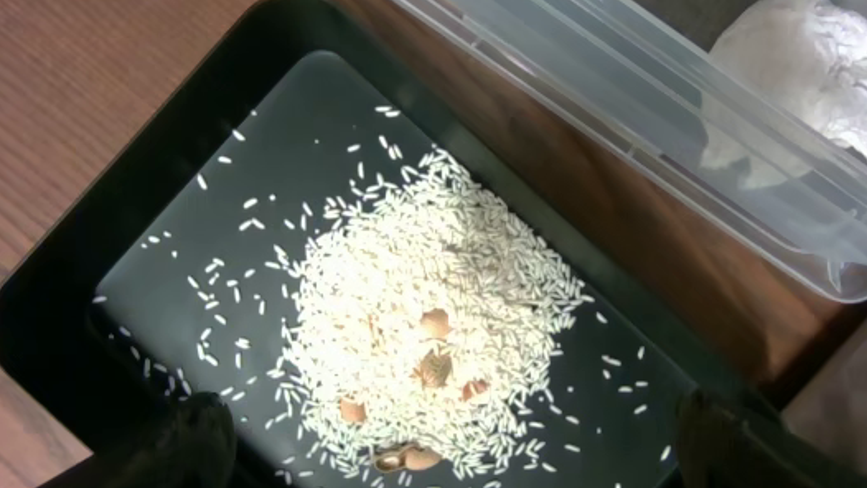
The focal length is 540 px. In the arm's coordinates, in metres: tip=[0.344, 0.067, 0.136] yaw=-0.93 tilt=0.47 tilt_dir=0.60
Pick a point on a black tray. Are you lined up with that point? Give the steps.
Black tray: pixel (297, 66)
Going straight down, the gripper lands at: (440, 310)
Gap right in the image ≈ -0.065 m
Gap up in the image ≈ 0.107 m
Image right, in the arm's axes = (cos(yaw), sin(yaw)) = (cos(-0.93), sin(-0.93)) = (0.598, -0.802)
Image up, in the arm's axes = (-sin(yaw), cos(yaw)) = (0.802, 0.598)
Move = gap right * image right + gap up * image up = -0.065 * (0.598, -0.802) + 0.107 * (0.802, 0.598) = (0.047, 0.116) m
Goal = tip + move = (0.344, 0.067) + (0.047, 0.116) = (0.391, 0.183) m
Length of the move = sqrt(0.047^2 + 0.116^2) = 0.125 m
Lined up (within 0.02 m)? 0.125 >= 0.02, so no
